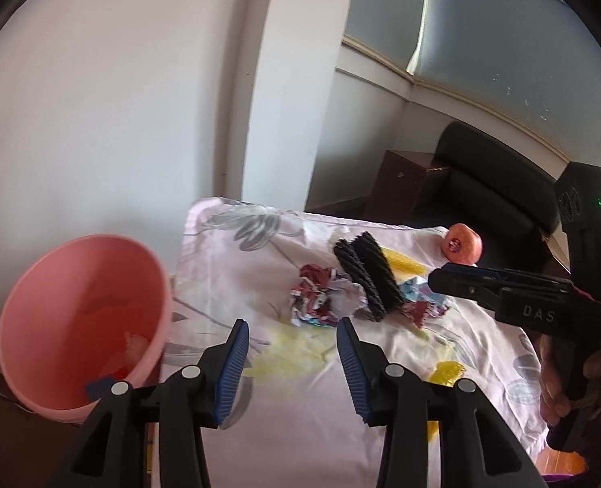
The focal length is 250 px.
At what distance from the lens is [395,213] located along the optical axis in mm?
895

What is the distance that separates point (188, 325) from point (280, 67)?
606 mm

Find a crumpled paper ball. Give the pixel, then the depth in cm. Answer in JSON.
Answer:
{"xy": [321, 299], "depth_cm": 23.9}

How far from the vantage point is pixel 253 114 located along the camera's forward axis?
550 mm

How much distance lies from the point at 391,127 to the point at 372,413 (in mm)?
1696

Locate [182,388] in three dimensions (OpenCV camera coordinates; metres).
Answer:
(-0.037, 0.044, 0.062)

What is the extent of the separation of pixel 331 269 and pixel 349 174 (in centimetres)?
127.5

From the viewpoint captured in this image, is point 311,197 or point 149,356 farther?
point 311,197

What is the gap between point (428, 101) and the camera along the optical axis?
1217 mm

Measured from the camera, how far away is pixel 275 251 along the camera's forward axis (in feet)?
1.09

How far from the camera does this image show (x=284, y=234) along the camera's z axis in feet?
1.18

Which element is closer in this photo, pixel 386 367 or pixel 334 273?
pixel 386 367

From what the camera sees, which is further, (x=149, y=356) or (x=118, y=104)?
(x=118, y=104)

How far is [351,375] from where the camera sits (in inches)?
3.42

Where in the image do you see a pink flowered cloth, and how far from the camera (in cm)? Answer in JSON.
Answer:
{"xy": [224, 271], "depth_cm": 28.0}

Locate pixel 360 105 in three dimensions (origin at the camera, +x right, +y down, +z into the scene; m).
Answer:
(0.312, -0.725, 1.131)

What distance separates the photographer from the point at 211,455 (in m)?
0.12

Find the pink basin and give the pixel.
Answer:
(82, 324)

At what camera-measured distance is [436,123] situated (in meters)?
1.27

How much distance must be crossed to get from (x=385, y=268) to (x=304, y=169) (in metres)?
0.60
